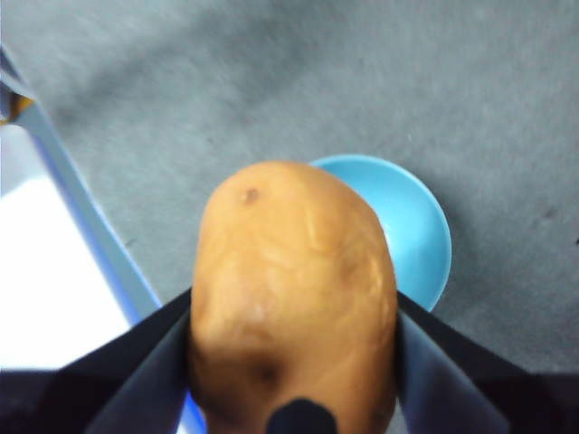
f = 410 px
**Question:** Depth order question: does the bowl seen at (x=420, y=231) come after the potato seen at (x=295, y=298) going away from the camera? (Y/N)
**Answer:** Y

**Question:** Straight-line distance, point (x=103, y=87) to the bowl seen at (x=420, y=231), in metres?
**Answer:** 0.329 m

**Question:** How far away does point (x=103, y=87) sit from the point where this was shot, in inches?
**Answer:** 15.7 in

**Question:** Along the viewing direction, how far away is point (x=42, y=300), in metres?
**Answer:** 0.340 m

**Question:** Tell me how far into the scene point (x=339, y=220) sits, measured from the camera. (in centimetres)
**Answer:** 9.8 cm

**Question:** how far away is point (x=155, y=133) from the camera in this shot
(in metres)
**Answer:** 0.369 m

